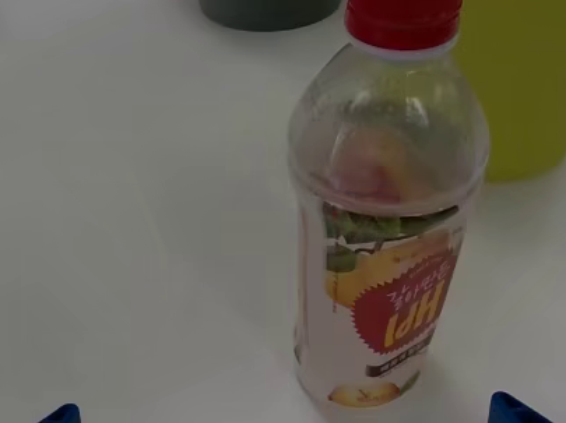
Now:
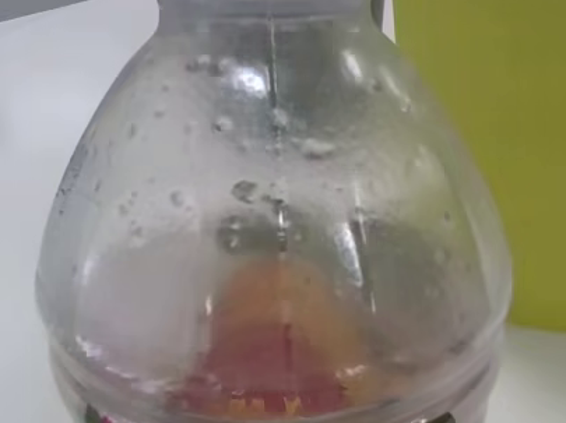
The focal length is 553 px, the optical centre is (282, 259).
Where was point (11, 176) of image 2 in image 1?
[25, 49]
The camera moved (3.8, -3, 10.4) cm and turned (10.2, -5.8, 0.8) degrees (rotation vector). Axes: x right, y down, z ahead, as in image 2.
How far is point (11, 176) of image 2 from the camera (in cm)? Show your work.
In image 1: (25, 49)
Lens distortion: small
Corrected for the turn = (25, 49) rotated by (-10.2, 5.8, -0.8) degrees = (99, 164)
Parallax in x = 99 - 11 = 88 px
Pixels from centre = 99 - 282 = -183 px
Depth = (focal length * move right - pixels from centre * move ahead) / parallax = (553 * 3.8 - (-183) * 10.4) / 88 = (2101.4 - (-1903.2)) / 88 = 4004.6 / 88 = 45.5 cm
